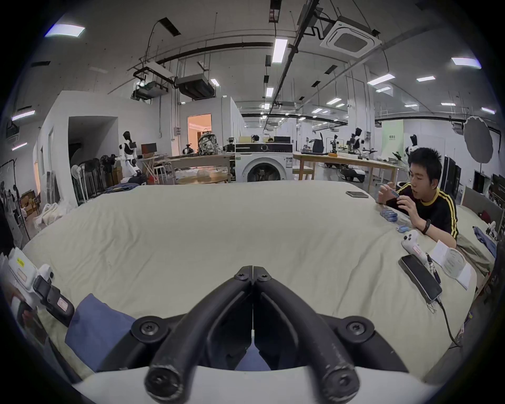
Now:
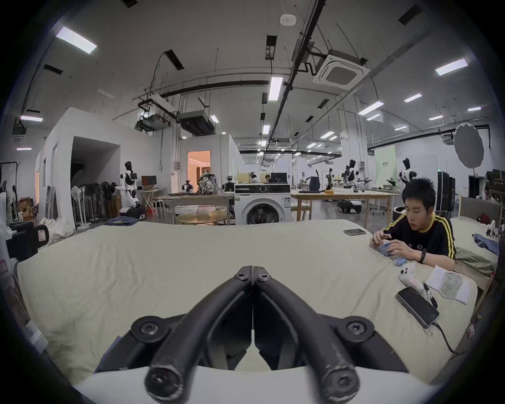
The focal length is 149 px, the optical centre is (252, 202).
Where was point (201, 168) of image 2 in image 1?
[202, 132]
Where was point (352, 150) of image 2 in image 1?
[359, 119]
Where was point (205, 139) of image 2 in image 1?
[205, 103]
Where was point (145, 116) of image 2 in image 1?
[141, 85]
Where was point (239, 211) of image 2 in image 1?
[240, 170]
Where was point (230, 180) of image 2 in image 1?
[231, 142]
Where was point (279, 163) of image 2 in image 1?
[283, 128]
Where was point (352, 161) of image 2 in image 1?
[358, 129]
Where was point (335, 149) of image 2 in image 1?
[342, 117]
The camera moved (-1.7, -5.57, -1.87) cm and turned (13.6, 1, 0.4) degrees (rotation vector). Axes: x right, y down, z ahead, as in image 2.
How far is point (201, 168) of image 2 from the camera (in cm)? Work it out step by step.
In image 1: (202, 132)
Lens distortion: too large to triangulate
Depth ≈ 695.6 cm
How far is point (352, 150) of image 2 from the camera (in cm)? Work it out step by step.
In image 1: (359, 119)
Lens distortion: too large to triangulate
Depth ≈ 541.9 cm
